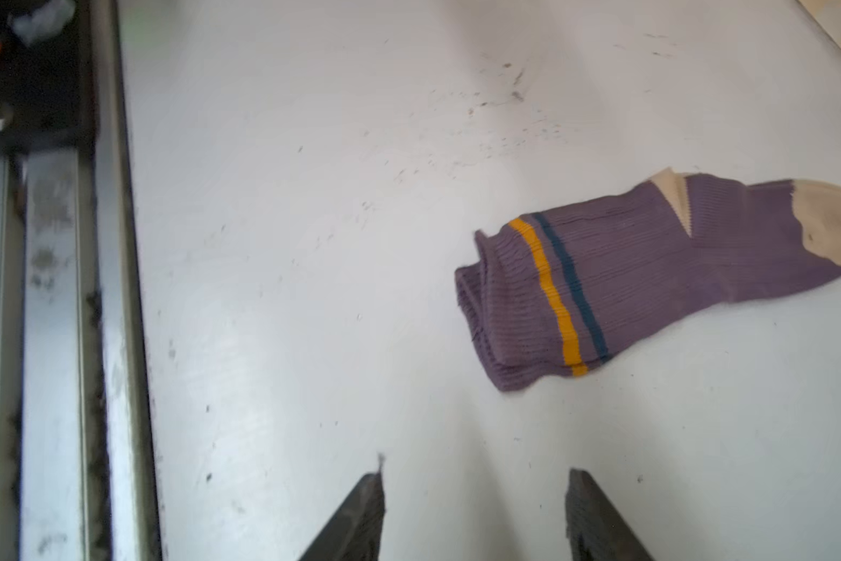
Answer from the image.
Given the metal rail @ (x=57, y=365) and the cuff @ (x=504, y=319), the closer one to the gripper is the cuff.
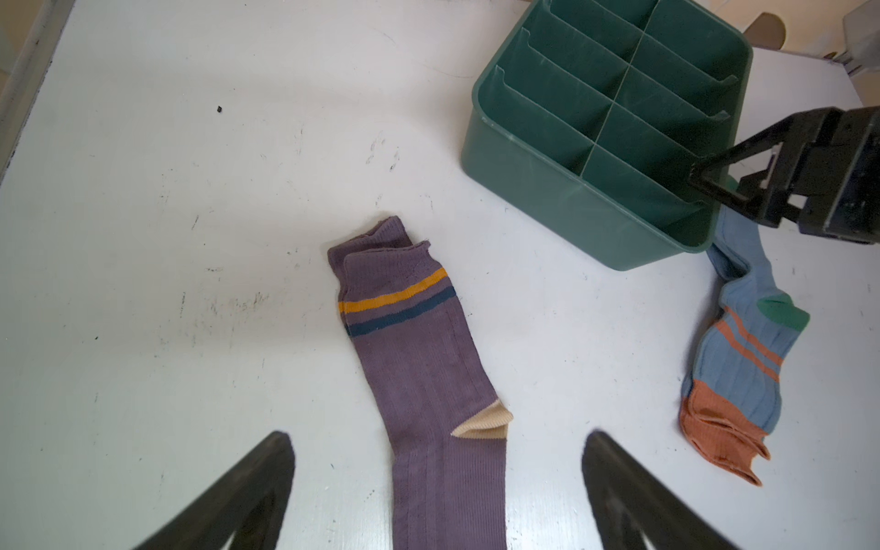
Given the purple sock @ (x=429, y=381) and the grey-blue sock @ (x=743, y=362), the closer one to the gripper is the purple sock.
